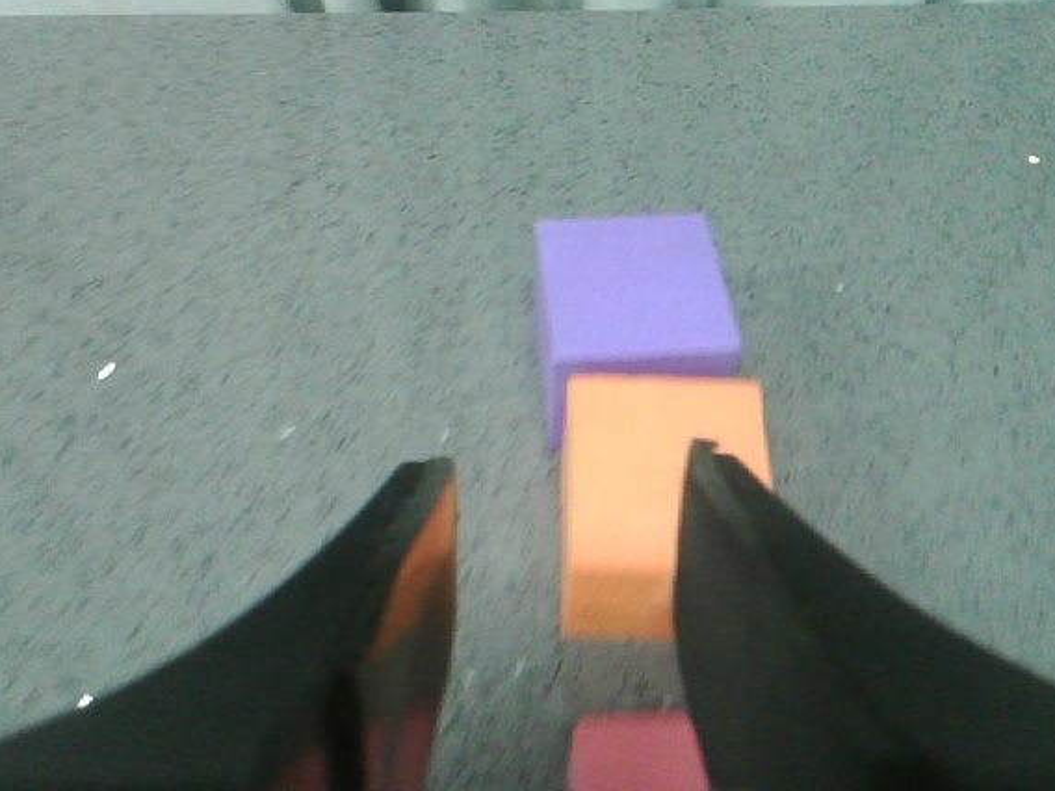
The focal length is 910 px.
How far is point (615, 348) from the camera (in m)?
0.28
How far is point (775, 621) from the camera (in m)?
0.08
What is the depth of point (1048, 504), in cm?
32.2
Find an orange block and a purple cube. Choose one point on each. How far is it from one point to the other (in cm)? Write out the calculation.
Orange block: pixel (630, 424), depth ~ 26.8 cm
Purple cube: pixel (634, 299), depth ~ 29.7 cm
Offset across the image ~ 3.7 cm
Depth offset = 29.7 - 26.8 = 2.9 cm
Straight-line distance = sqrt(offset across the image**2 + depth offset**2) = sqrt(3.7**2 + 2.9**2) = 4.7 cm
